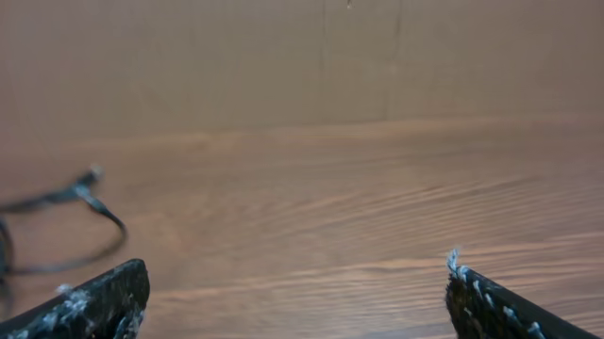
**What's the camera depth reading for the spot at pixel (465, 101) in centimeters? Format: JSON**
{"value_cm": 67.4}

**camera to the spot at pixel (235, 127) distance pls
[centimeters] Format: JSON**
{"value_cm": 60.8}

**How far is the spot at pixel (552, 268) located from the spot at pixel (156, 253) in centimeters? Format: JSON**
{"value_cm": 41.1}

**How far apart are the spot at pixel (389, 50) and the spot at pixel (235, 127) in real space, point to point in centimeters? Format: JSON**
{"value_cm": 33.5}

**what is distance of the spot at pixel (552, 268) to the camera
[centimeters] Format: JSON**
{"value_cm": 30.9}

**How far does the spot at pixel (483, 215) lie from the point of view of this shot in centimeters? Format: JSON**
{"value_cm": 38.2}

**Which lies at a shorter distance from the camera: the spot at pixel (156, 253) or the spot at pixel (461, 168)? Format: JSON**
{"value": "spot at pixel (156, 253)"}

